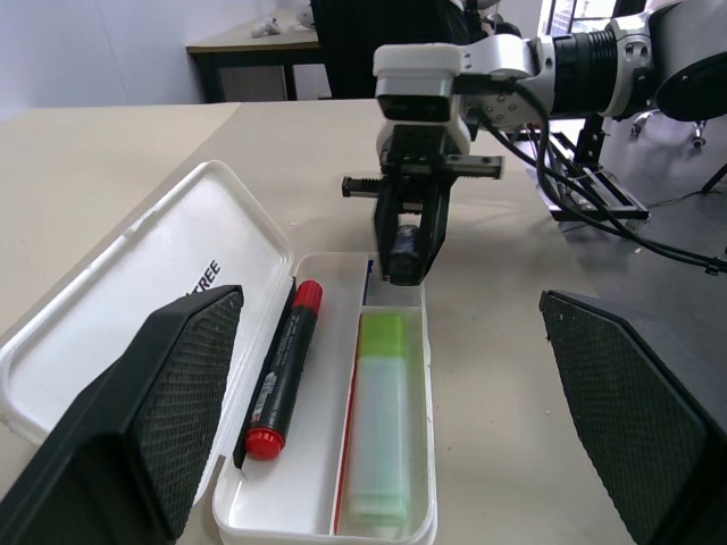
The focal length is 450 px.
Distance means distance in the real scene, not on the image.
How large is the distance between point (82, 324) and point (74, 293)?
0.040 ft

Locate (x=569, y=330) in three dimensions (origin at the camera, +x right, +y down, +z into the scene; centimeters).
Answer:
(4.2, 1.1, 9.2)

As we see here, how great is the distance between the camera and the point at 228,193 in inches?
11.27

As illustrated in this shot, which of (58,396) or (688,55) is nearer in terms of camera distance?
(58,396)

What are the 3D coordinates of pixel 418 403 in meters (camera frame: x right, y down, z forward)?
(0.029, 0.067, 0.235)

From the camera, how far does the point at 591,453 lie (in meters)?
0.082

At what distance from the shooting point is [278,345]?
26.0 centimetres

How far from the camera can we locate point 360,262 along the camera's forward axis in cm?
33.8

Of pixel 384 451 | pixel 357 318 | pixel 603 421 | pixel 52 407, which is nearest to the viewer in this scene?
pixel 603 421

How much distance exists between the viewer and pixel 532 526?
0.181 meters

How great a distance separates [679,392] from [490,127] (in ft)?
1.013

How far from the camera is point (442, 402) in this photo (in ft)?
0.773

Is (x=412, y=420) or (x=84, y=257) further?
(x=84, y=257)

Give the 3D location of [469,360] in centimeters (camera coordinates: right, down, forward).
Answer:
(6.1, 4.9, 25.9)

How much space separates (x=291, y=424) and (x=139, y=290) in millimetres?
99

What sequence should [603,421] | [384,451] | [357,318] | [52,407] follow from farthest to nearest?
1. [357,318]
2. [384,451]
3. [52,407]
4. [603,421]

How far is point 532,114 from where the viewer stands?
31.6 centimetres

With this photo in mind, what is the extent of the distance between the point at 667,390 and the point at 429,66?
214 millimetres

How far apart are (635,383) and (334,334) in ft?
0.736

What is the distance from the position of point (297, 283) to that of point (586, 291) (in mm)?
200

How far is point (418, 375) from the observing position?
25.1cm

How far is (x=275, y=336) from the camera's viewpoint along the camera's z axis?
270 mm

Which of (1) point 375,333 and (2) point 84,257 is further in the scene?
(2) point 84,257
